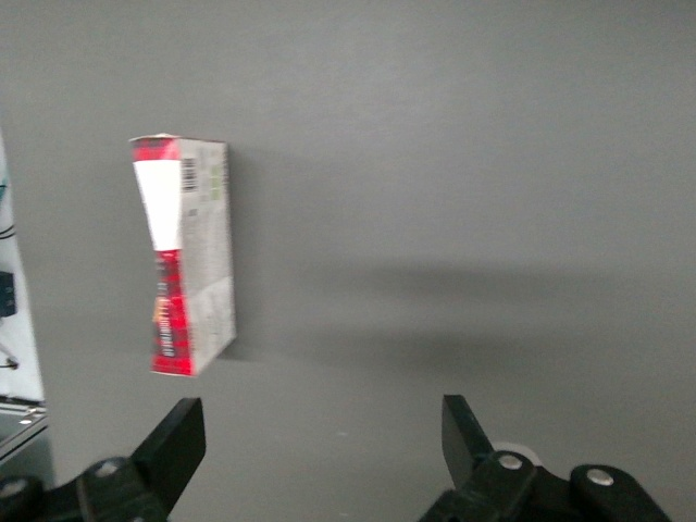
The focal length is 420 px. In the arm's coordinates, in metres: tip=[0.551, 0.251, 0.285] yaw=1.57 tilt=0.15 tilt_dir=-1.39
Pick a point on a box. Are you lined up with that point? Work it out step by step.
Box: pixel (186, 256)
Where the gripper would land: (378, 264)
Error right in the picture ≈ -0.165 m
Error up in the picture ≈ 0.021 m
Picture right, in the arm's axes = (cos(yaw), sin(yaw)) = (cos(1.57), sin(1.57)) = (0.001, 1.000)
Picture up, in the arm's axes = (-sin(yaw), cos(yaw)) = (-1.000, 0.001)
Move = error right * picture right + error up * picture up = -0.165 * (0.001, 1.000) + 0.021 * (-1.000, 0.001) = (-0.021, -0.165) m
Target = tip + move = (0.551, 0.251) + (-0.021, -0.165) = (0.530, 0.086) m
Distance to move = sqrt((-0.021)^2 + (-0.165)^2) = 0.166 m
Lined up (within 0.02 m)? 0.166 >= 0.02, so no
